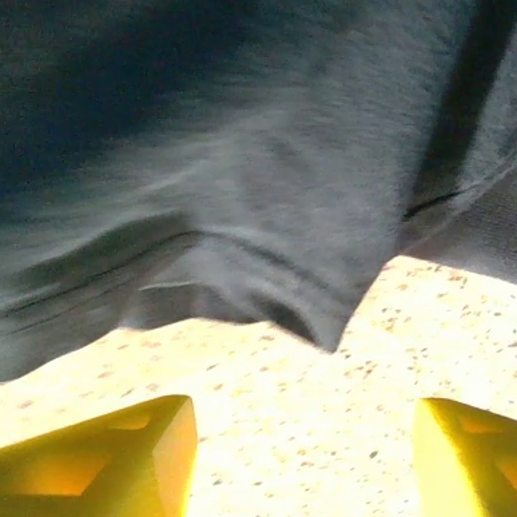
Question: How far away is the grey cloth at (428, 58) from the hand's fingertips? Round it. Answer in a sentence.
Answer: I'd put it at 0.07 m.

